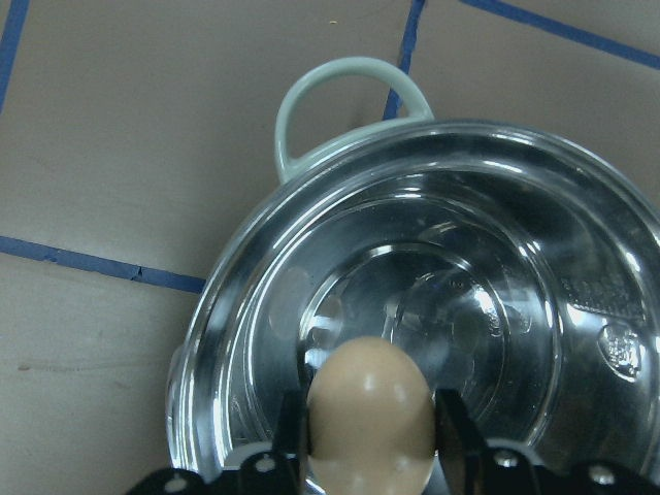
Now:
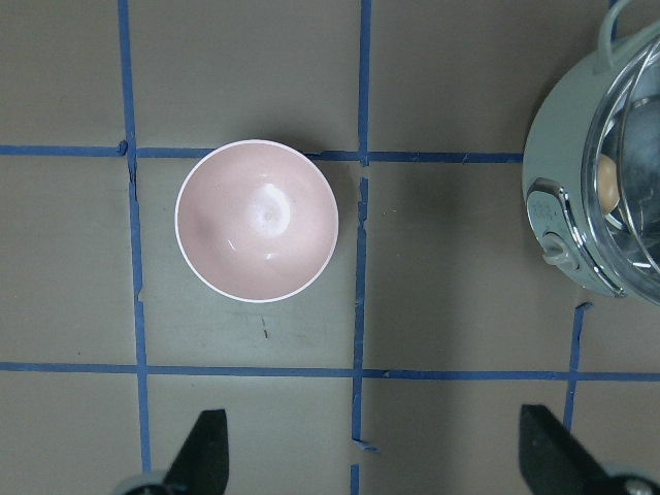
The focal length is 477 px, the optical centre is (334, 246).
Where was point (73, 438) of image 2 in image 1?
out of view
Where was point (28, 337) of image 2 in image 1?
out of view
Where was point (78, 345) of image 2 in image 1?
out of view
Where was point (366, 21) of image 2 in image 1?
[7, 25]
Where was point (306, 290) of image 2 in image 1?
out of view
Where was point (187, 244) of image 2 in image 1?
out of view
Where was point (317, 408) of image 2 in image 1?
out of view
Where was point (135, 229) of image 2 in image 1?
out of view
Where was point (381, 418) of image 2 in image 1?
out of view
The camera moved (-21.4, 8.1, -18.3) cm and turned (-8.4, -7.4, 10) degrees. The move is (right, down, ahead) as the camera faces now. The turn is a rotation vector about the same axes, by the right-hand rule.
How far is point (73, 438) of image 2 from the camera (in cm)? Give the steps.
Match in image 1: out of view, so can't triangulate
Depth ≈ 54.6 cm
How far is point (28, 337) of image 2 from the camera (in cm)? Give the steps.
Match in image 1: out of view, so can't triangulate
Depth ≈ 52.5 cm
